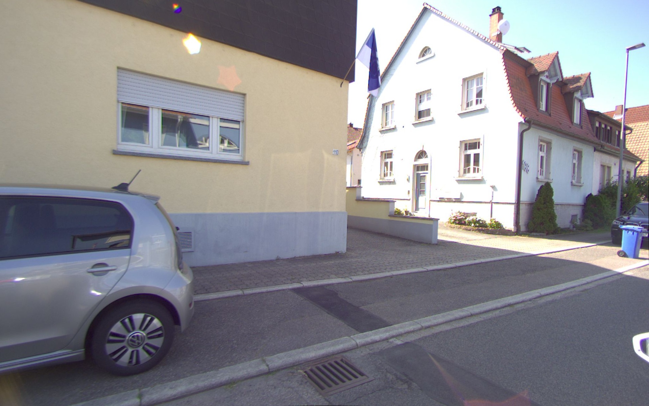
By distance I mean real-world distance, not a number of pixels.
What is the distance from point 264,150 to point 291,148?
0.65 m

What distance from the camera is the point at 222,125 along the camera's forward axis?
11354 millimetres

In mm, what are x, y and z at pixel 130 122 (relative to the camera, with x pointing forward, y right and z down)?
(9736, -5747, -2337)

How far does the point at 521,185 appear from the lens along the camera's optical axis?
14.2 meters

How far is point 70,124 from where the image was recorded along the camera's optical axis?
5100 millimetres

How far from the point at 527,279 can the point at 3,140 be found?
351 inches

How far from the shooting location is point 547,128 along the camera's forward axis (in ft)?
49.0

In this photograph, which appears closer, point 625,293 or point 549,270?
point 625,293

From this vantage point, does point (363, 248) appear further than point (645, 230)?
No

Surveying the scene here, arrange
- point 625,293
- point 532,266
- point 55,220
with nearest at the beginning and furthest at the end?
point 55,220
point 625,293
point 532,266

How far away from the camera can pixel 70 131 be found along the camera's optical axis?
5.10 m

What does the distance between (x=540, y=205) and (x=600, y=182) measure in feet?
33.2

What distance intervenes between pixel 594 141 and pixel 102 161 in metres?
23.1

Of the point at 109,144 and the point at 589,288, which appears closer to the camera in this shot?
the point at 109,144

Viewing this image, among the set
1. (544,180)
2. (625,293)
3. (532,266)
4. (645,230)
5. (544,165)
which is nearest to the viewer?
(625,293)

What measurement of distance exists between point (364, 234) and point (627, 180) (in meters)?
21.9

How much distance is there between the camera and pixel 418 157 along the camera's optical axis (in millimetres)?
18148

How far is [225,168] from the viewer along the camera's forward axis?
656cm

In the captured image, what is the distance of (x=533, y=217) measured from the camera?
46.4 ft

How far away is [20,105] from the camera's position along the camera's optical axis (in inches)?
187

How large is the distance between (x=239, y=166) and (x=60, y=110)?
2.90 m

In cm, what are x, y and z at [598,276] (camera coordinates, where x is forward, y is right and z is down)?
(721, 588, 148)

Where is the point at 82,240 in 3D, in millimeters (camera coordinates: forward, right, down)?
(2546, -1869, 256)
